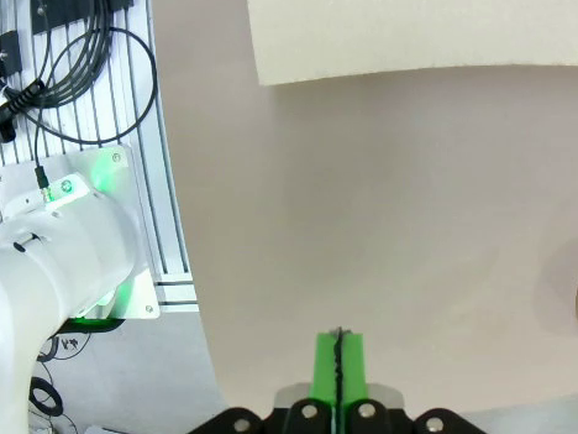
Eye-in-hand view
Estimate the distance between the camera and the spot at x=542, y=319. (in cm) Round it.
About 38 cm.
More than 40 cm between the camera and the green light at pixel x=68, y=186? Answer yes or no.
Yes.
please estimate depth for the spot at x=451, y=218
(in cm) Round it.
About 36 cm.
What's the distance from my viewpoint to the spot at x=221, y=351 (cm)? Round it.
About 43 cm.
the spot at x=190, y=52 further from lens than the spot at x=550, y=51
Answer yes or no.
Yes.
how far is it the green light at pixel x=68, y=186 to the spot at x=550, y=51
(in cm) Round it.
About 54 cm.
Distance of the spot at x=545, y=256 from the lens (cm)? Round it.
About 36 cm.
